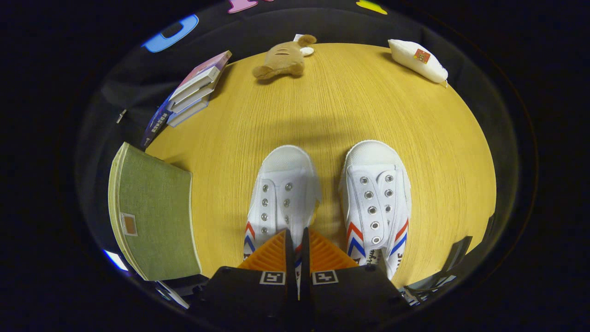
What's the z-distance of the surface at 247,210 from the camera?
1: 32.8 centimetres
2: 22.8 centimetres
2: 22.8 centimetres

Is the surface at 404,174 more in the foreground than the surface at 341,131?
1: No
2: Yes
2: Yes

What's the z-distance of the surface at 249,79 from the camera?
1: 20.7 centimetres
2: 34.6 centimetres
2: 34.6 centimetres

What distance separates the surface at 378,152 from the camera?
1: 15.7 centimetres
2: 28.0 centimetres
1: 15.7 centimetres

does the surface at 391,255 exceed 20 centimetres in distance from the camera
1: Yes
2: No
2: No

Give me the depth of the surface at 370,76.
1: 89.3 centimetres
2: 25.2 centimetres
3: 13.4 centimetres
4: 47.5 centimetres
2: 25.2 centimetres

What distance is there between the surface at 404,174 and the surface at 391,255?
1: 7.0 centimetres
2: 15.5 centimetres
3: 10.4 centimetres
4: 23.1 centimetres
3: 10.4 centimetres

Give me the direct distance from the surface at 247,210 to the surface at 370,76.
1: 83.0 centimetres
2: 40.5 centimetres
2: 40.5 centimetres

